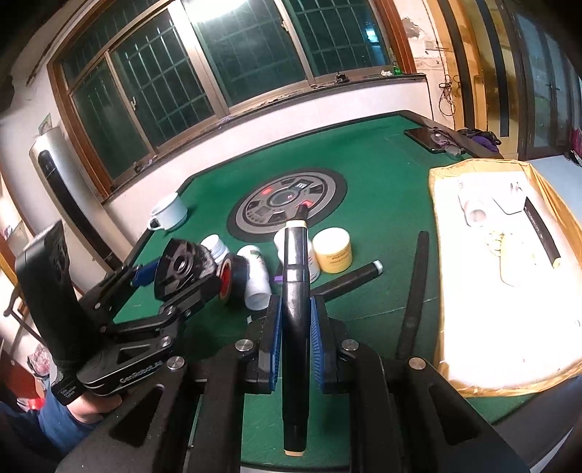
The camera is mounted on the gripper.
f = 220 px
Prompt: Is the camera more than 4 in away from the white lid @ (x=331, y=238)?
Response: yes

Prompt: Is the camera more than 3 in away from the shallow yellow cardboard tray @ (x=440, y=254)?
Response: yes

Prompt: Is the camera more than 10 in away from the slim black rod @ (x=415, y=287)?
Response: no

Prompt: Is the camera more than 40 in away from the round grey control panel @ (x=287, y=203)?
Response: no

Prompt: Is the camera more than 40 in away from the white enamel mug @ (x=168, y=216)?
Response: no

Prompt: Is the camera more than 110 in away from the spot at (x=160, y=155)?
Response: no

